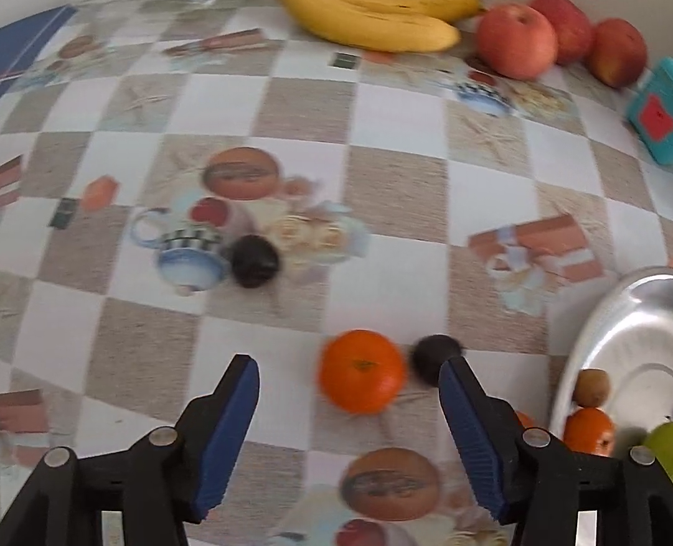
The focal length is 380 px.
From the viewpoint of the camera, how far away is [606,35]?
25.7 cm

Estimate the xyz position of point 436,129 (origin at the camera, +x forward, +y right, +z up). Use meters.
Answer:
(0.246, 0.069, 0.099)

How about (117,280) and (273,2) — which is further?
(273,2)

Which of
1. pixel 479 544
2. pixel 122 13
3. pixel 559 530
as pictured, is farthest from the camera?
pixel 122 13

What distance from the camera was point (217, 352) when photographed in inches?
7.52

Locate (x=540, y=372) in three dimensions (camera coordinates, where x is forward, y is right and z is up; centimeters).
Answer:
(19.2, 11.6, -5.8)

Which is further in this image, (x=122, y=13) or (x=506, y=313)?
(x=122, y=13)

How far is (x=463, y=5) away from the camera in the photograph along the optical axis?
26.7cm

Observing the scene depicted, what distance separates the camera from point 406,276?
0.209 metres

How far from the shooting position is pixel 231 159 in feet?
0.764

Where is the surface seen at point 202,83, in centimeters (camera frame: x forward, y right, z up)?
(25.7, -10.4, 14.6)

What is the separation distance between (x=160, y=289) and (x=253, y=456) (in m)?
0.105

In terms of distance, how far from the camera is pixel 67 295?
197 millimetres

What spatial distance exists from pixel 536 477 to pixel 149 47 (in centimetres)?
39.6

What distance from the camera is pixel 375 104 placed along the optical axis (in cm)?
25.1

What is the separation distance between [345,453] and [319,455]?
1.3 cm

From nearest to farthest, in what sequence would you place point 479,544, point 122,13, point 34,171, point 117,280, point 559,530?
point 559,530 < point 479,544 < point 117,280 < point 34,171 < point 122,13

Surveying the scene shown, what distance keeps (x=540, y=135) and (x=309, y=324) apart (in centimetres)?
22.4

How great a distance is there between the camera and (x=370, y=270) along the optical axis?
21.0cm

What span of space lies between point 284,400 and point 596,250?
22.3 centimetres

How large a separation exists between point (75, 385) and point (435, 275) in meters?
0.219

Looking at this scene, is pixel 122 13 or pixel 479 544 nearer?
pixel 479 544

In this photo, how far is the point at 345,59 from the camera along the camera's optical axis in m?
0.270
